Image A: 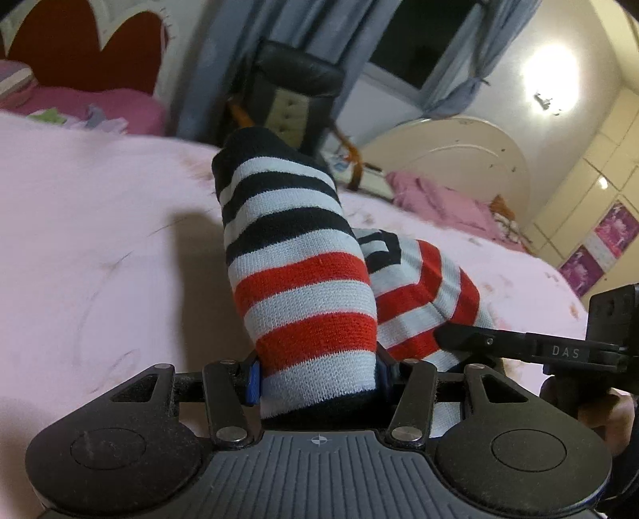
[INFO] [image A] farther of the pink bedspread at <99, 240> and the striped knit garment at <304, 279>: the pink bedspread
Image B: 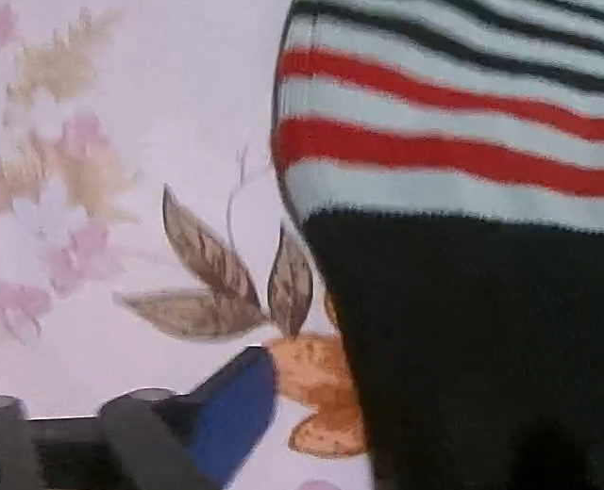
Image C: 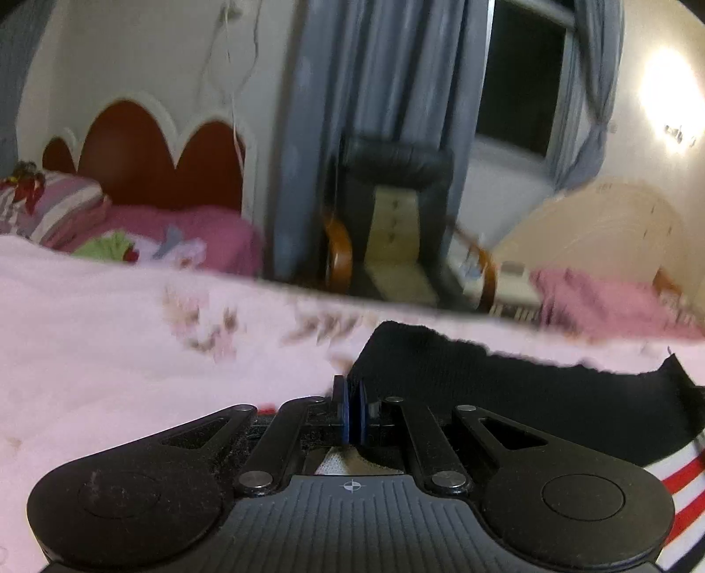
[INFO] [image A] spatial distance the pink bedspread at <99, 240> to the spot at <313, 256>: 8.0 inches
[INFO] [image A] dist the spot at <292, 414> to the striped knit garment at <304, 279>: 2.3 inches
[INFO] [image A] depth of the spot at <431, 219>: 63.7 inches
